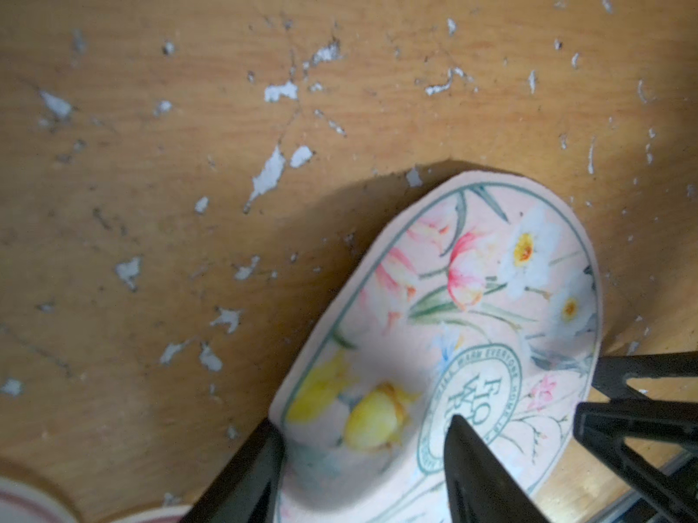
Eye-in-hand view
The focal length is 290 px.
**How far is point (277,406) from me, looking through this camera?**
8.6 centimetres

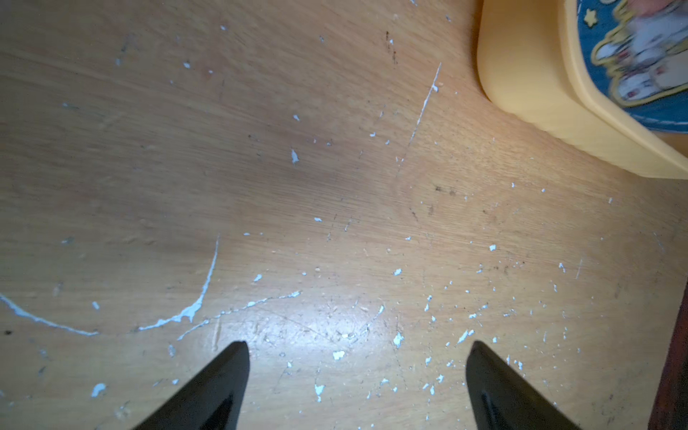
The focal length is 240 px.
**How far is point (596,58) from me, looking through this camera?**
21.5 centimetres

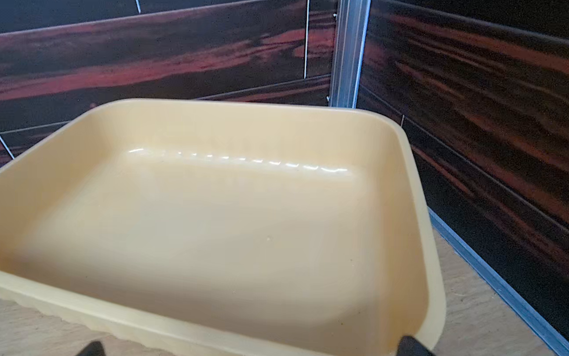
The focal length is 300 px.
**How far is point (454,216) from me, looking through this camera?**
36.5 centimetres

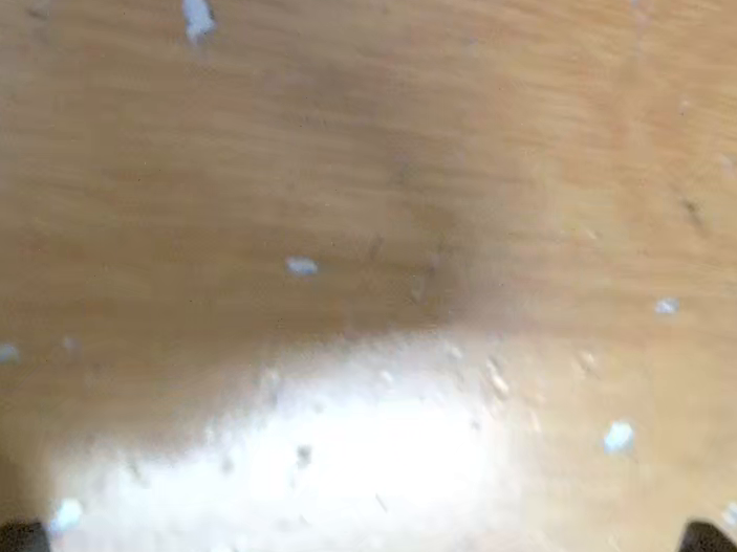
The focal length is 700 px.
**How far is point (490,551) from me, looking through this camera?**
14.6 centimetres

